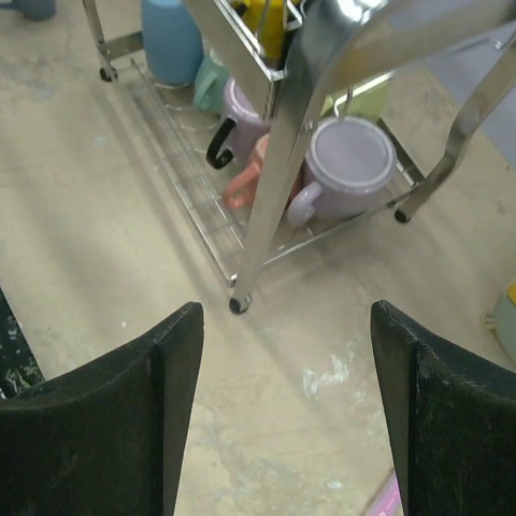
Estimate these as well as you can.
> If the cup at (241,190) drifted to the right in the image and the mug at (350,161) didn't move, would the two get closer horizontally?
yes
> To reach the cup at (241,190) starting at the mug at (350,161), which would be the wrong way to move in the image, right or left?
right
